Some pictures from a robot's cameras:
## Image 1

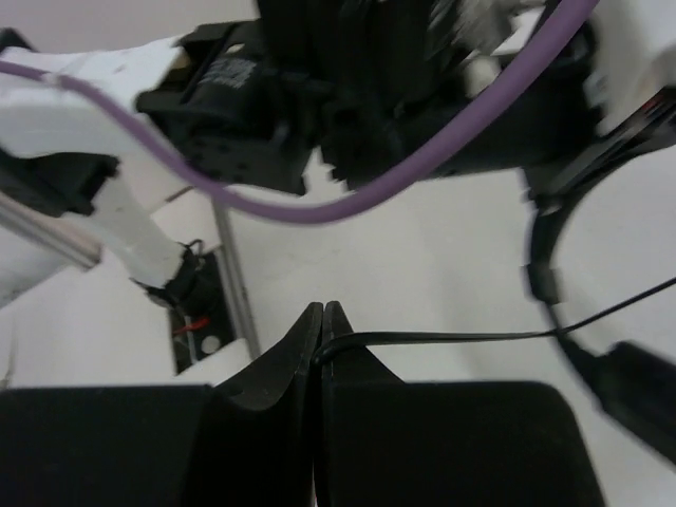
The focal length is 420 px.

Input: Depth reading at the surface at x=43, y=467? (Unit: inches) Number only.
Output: 1.2
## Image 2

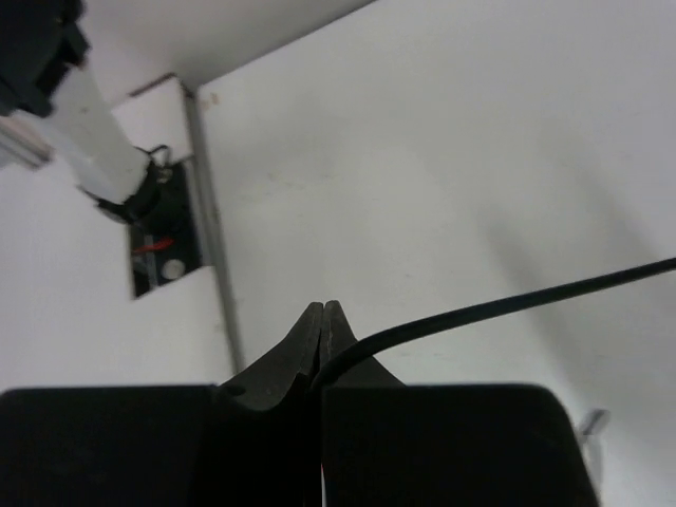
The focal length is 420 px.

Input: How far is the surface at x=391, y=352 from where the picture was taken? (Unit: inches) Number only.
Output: 17.6
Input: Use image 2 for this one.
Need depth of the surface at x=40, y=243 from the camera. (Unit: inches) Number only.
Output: 26.8
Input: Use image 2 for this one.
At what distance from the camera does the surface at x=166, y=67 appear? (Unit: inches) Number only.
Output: 29.0
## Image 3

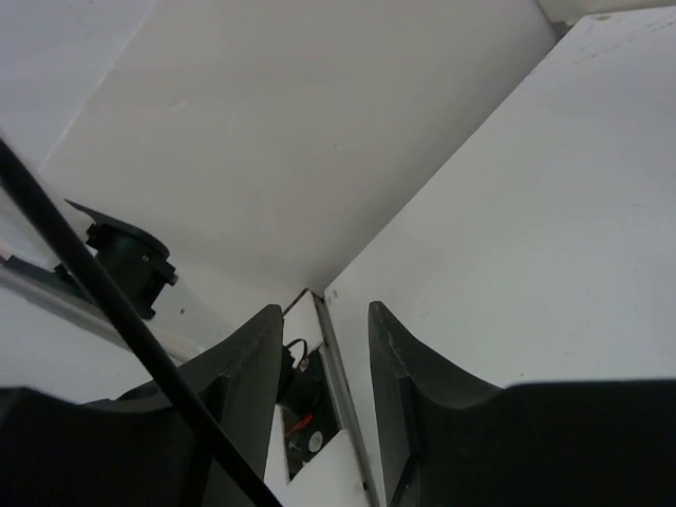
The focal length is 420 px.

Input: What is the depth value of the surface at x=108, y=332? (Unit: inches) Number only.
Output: 36.0
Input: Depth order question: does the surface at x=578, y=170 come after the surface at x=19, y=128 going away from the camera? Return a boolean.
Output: False
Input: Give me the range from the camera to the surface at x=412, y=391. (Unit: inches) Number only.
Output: 2.8
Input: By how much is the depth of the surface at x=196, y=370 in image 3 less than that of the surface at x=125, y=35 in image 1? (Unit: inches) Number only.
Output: 21.7
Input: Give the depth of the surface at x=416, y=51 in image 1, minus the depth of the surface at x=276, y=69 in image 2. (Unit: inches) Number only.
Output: -20.9
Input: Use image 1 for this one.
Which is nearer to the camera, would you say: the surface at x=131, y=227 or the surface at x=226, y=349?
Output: surface at x=131, y=227
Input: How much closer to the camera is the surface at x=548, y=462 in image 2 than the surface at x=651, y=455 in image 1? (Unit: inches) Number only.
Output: 14.0
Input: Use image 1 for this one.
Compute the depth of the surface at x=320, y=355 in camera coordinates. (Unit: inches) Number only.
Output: 3.7
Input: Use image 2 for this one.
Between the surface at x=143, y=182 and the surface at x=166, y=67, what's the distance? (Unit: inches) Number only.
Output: 14.1
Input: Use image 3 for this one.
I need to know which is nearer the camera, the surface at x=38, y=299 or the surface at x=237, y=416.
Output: surface at x=237, y=416
